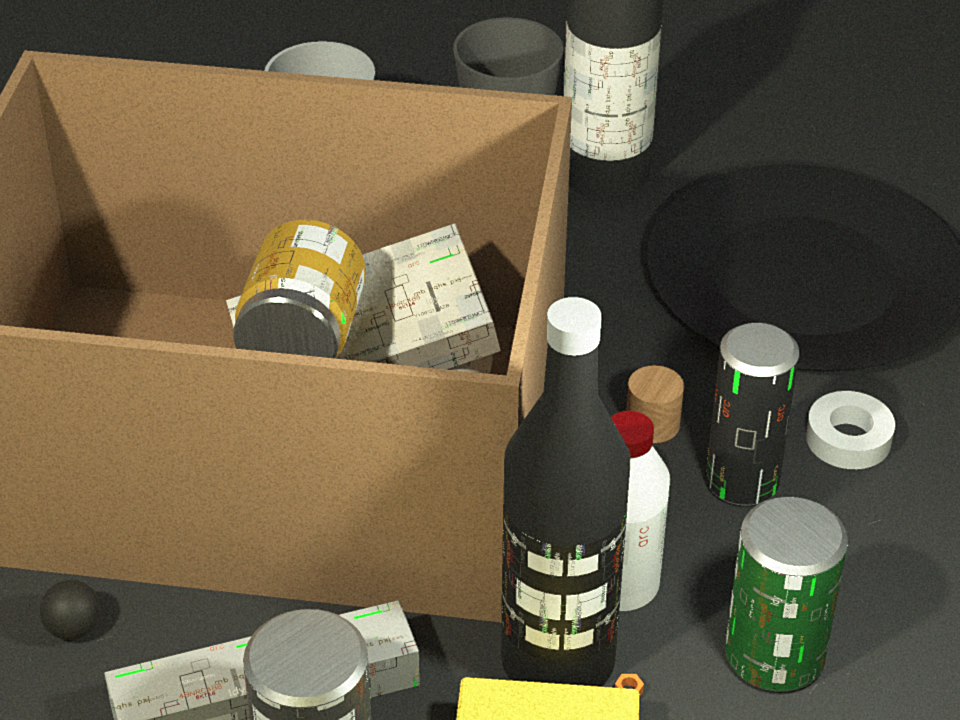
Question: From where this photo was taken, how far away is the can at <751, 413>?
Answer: roughly 1.36 m

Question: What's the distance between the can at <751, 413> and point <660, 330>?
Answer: roughly 0.22 m

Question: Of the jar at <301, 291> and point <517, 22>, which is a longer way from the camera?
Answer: point <517, 22>

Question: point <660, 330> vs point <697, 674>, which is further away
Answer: point <660, 330>

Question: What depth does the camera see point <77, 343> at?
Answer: roughly 1.23 m

